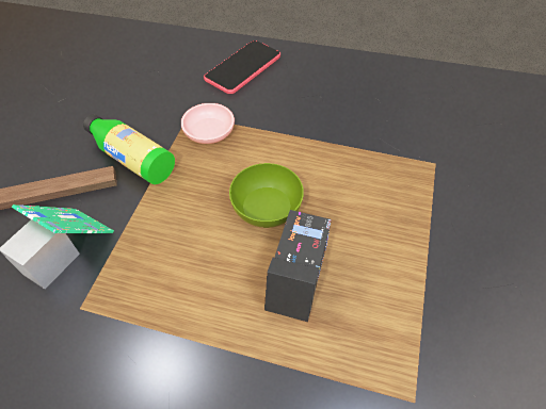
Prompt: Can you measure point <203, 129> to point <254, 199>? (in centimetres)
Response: 17.0 centimetres

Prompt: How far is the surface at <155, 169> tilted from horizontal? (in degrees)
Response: 89°

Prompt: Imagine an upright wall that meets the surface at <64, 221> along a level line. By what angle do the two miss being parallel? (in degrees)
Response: 37°

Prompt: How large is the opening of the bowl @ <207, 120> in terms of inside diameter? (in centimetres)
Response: 7.7 centimetres

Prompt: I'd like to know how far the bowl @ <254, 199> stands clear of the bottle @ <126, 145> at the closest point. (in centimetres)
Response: 10.6 centimetres

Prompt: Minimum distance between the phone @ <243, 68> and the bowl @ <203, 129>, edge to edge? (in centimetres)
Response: 5.5 centimetres

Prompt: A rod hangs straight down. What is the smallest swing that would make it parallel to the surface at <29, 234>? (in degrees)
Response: 90°

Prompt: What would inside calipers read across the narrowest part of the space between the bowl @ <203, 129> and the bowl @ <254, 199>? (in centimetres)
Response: 9.2 centimetres

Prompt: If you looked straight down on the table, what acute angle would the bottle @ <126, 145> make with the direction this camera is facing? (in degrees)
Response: 52°

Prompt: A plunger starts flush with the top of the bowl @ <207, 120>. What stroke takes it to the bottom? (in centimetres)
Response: 1.9 centimetres

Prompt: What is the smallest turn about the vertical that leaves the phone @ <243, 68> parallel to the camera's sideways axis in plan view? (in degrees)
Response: 51°

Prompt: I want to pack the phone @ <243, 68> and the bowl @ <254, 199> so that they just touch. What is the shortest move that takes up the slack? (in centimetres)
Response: 20.8 centimetres

